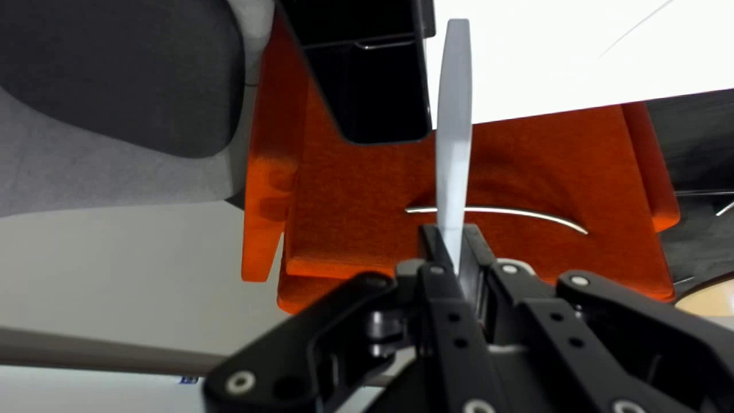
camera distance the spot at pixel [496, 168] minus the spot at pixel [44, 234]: -51 centimeters
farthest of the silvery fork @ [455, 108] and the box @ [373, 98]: the box
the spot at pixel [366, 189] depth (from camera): 66 centimeters
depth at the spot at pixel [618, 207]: 80 centimeters
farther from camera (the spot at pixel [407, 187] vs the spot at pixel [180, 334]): the spot at pixel [180, 334]
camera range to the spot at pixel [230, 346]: 196 centimeters
